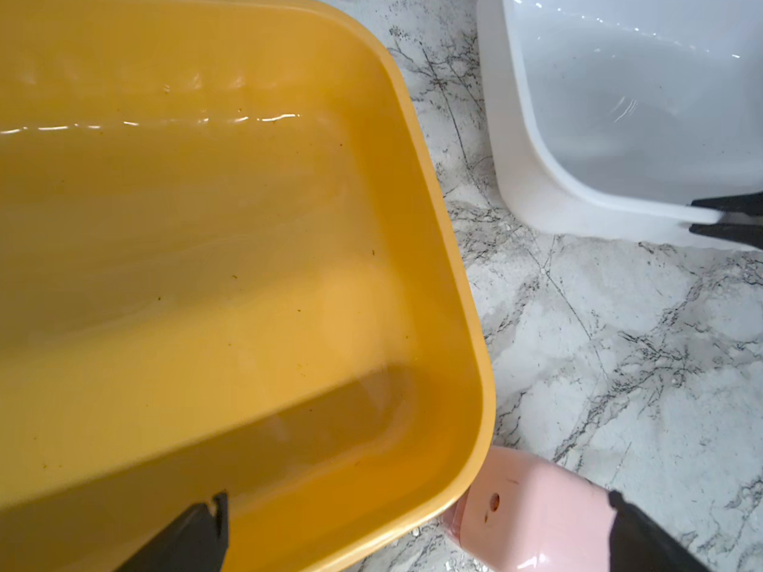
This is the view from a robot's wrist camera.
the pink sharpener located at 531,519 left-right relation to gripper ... right
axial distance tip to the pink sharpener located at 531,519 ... 5.9 cm
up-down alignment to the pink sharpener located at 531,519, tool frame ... down 8.2 cm
